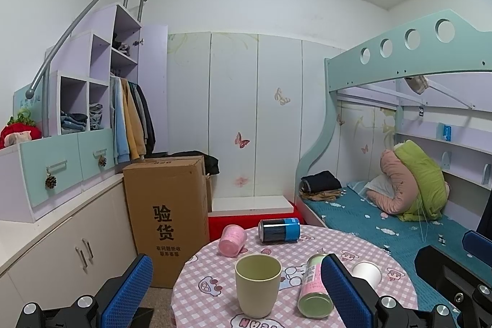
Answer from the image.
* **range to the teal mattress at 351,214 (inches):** 56
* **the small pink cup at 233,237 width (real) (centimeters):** 6
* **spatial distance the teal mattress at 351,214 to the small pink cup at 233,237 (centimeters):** 120
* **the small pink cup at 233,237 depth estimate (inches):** 22
